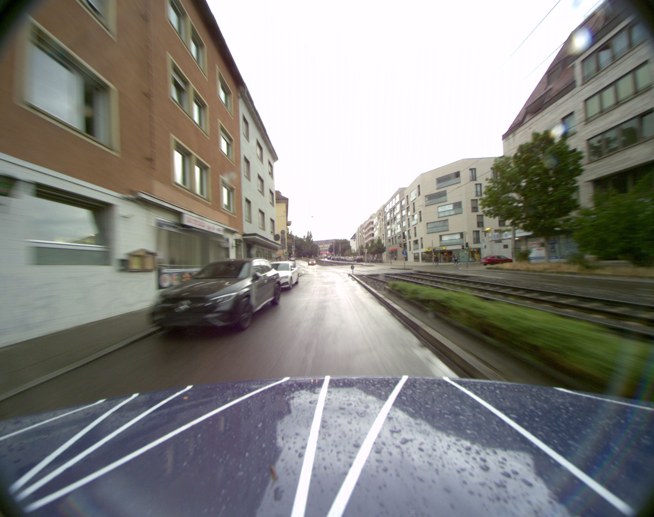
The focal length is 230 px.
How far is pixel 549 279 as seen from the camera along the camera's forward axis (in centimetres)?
1370

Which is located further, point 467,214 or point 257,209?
point 467,214

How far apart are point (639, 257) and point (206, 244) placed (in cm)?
2280

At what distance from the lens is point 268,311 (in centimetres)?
752

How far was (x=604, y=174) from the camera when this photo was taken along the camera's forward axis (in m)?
16.9

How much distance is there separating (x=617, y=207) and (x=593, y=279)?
407cm

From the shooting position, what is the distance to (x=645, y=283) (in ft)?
36.3

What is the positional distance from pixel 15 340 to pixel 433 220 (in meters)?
51.3

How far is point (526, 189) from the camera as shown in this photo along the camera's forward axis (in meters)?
18.1

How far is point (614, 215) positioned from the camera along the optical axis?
1212 centimetres

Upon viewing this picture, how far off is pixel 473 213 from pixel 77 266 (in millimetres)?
49186

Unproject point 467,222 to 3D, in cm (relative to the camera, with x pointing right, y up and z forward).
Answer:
(2530, 696, 4177)

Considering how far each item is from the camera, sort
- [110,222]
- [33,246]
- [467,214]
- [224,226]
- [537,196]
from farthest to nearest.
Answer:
1. [467,214]
2. [537,196]
3. [224,226]
4. [110,222]
5. [33,246]

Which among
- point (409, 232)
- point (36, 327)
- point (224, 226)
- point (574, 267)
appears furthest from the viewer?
point (409, 232)

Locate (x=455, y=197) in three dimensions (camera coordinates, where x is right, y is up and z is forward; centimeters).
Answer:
(2395, 1189, 4328)

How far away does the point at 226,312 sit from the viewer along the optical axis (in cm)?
460

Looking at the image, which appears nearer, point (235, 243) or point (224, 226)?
point (224, 226)

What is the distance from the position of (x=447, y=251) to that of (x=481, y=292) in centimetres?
4943

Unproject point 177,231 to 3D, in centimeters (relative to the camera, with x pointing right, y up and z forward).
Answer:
(-586, 117, 895)

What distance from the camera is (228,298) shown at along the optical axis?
186 inches

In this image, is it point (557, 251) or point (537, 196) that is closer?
point (537, 196)

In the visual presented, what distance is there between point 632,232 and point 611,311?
35.2 ft

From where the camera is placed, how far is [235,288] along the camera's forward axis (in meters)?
5.27
